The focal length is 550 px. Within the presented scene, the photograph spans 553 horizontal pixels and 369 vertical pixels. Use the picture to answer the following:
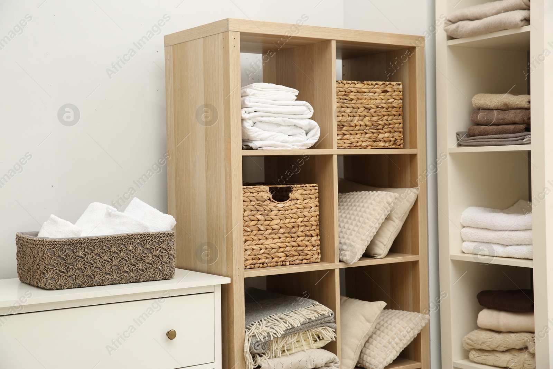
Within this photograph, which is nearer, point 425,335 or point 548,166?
point 548,166

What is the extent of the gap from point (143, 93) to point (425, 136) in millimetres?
1043

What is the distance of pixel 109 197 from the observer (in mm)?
1948

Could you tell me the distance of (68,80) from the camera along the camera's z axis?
1.87m

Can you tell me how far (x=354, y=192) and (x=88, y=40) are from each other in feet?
3.53

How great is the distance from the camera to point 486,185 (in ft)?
6.66

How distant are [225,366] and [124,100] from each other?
98cm

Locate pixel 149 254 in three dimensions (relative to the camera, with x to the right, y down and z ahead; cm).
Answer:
(-36, 20, 158)

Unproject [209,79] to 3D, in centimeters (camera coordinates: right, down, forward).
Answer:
(-21, -33, 173)

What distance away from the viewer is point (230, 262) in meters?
1.67

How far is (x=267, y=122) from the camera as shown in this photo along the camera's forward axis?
5.79ft

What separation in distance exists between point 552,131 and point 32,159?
64.7 inches

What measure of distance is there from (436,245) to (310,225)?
1.74 feet

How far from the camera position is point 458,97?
196 cm

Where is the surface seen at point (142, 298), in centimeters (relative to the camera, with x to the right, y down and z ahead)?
(-37, 31, 152)

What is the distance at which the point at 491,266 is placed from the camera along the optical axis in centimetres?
208

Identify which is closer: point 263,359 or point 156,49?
point 263,359

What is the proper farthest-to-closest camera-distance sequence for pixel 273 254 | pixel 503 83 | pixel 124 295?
pixel 503 83
pixel 273 254
pixel 124 295

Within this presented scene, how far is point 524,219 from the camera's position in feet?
5.83

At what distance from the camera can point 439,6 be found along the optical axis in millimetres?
1953

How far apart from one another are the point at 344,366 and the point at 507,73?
1.23 metres

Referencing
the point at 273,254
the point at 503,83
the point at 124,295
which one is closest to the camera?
the point at 124,295
